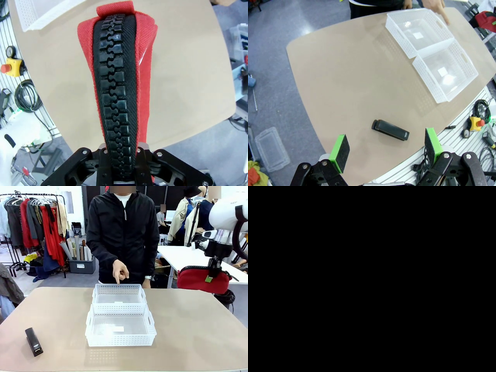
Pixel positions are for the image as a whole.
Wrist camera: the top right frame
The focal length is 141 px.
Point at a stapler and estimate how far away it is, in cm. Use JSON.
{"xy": [390, 130], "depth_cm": 41.1}
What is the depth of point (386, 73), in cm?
51.7
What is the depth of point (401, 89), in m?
0.509
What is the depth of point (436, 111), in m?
0.513
